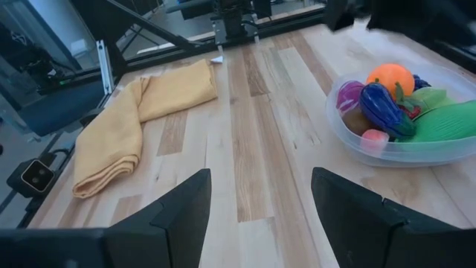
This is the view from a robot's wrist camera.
Current distance from fingertips to the glossy purple eggplant at pixel (382, 112)? -> Roughly 22.1 cm
In the eye-in-hand camera, how far vertically is the produce at pixel (390, 74) from the gripper's approach line? -> Up 2.2 cm
Should the end effector go left or right so it's aligned with the produce at pixel (390, 74)? -> Right
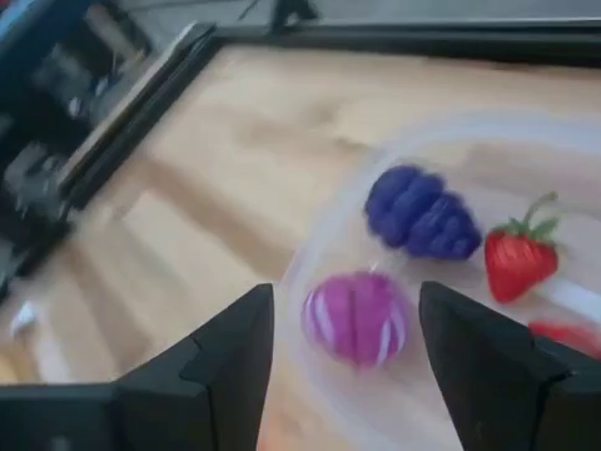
Current distance from fingertips to the red strawberry at pixel (579, 337)? -> Roughly 12.5 cm
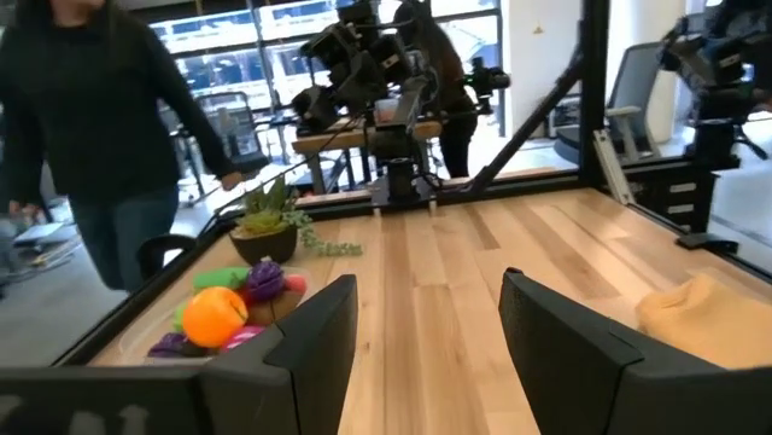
Current distance from fingertips to the yellow cloth at pixel (712, 322)? -> Roughly 34.0 cm
